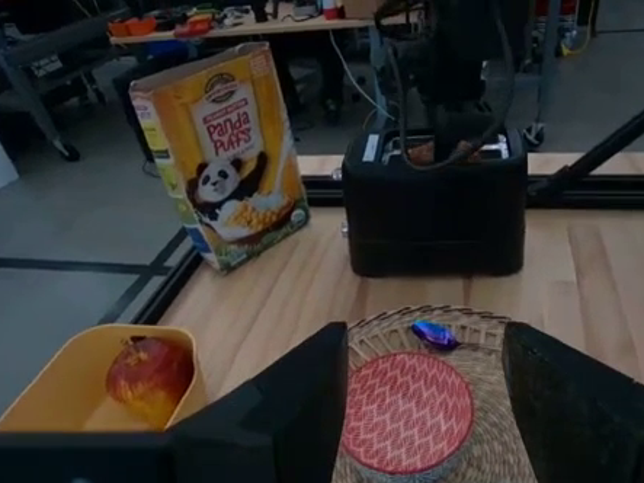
Input: Cropping away the half of the image with the part of the placemat seen at <493, 466>, which half would be kept, right or left?
Output: left
Input: Which thirds line would the cereal box seen at <208, 104> have to cross the centre of the frame to reach: left or right?
Output: right
